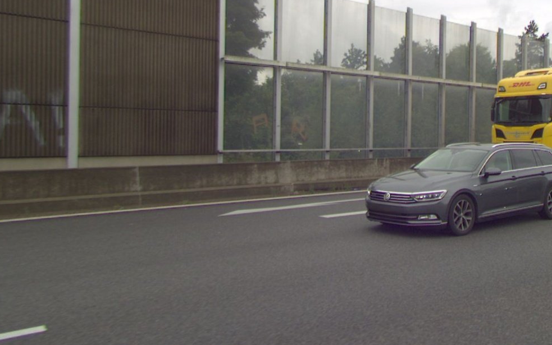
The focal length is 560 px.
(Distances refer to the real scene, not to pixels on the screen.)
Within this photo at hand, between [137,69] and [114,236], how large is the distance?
710 cm

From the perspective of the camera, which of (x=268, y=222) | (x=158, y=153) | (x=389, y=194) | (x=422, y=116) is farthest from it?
(x=422, y=116)

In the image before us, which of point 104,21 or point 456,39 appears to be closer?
point 104,21

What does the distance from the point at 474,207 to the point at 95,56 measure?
1035 centimetres

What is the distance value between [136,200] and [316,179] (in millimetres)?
5136

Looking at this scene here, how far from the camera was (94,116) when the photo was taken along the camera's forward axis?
14.9 metres

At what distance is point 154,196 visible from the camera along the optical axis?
14.1 m

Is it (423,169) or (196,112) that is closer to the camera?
(423,169)

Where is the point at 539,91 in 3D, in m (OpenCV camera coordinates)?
(8.66, -2.53, 17.21)

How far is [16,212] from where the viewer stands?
12533 mm

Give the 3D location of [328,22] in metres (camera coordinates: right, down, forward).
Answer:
(1.80, -4.96, 18.80)

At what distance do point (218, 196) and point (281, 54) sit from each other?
5275 millimetres

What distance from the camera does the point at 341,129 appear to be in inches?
1998

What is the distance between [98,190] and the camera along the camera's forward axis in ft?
44.2

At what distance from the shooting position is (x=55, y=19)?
14190 mm

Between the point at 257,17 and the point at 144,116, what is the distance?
6.43 metres

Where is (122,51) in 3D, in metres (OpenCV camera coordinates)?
(-3.92, -3.06, 15.04)

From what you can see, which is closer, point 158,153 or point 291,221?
point 291,221

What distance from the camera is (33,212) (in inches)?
500

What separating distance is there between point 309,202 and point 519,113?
10121 mm

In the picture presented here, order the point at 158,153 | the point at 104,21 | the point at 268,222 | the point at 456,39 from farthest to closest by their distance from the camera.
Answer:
the point at 456,39 > the point at 158,153 > the point at 104,21 > the point at 268,222

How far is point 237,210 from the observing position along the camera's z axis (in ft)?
40.3

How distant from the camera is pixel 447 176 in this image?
8.42 m
